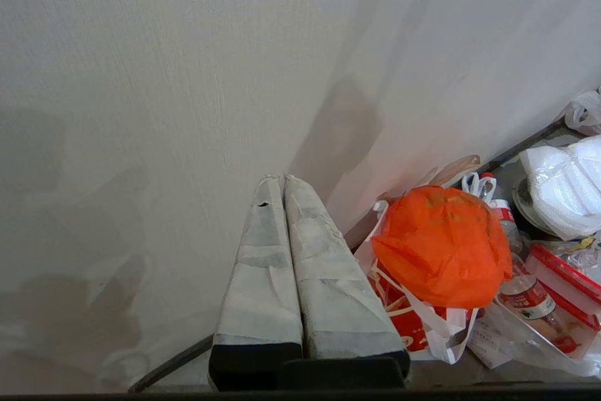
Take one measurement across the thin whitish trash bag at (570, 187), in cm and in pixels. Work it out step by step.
Physical span ≈ 19.5 cm
Endpoints: (563, 148), (579, 236)
Span in pixels = √((579 - 563)² + (236 - 148)²) = 89 px
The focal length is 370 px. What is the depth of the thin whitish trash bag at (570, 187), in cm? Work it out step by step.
Distance = focal length × physical span / span in pixels = 370 × 19.5 / 89 = 81.1 cm
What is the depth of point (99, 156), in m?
0.242
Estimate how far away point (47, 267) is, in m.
0.301
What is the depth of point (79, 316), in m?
0.387
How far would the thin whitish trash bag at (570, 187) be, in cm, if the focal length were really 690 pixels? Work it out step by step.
Distance = focal length × physical span / span in pixels = 690 × 19.5 / 89 = 151.2 cm
